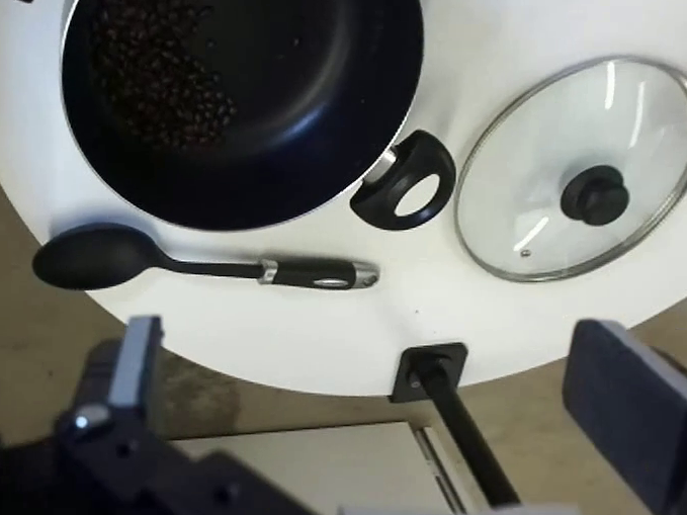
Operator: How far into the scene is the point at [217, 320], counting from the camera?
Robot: Looks like 784 mm.
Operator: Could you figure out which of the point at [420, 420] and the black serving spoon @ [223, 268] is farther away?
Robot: The point at [420, 420] is further away.
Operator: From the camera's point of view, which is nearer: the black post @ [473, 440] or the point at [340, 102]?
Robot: The point at [340, 102] is nearer the lens.
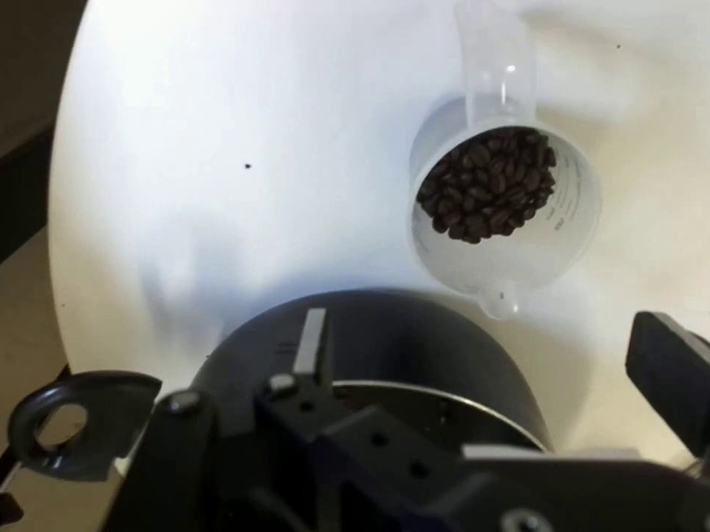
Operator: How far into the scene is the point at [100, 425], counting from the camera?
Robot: Looks like 276 mm.
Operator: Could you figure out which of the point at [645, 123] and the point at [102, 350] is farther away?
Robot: The point at [102, 350] is further away.
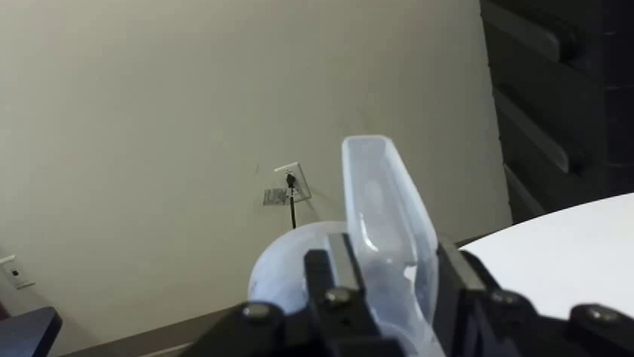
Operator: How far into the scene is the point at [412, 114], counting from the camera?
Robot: Looks like 1421 mm.
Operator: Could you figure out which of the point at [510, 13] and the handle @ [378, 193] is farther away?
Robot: The point at [510, 13] is further away.
